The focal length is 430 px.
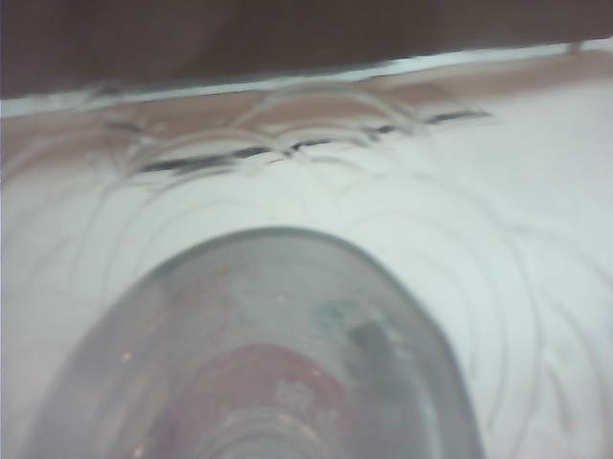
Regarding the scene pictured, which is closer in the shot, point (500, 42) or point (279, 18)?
point (279, 18)

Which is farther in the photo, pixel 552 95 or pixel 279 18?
pixel 552 95

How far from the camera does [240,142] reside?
388mm

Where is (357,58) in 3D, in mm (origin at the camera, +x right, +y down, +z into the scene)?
(50, -200, 505)

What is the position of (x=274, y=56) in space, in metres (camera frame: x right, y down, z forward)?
(-0.042, -0.182, 0.456)

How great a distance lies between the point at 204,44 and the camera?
0.42 meters

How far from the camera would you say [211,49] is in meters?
0.42

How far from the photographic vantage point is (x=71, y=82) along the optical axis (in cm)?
39.4

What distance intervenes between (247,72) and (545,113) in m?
0.33

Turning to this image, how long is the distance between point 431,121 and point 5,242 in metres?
0.38

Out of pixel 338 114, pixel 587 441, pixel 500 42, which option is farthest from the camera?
pixel 500 42

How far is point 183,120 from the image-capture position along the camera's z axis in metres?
0.41

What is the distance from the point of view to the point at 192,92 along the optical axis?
17.54 inches

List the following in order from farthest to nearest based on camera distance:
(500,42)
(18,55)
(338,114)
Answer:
(500,42) > (338,114) > (18,55)

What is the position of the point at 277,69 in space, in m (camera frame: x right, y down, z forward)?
(-0.040, -0.174, 0.468)

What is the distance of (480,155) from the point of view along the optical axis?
0.40m

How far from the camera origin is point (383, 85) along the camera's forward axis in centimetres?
51.8

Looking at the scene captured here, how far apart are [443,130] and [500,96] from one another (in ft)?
0.44

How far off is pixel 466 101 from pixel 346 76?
0.14 meters

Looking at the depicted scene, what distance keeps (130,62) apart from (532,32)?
0.52 m

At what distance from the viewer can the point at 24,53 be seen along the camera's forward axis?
0.36 meters

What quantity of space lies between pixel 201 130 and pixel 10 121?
0.555 ft
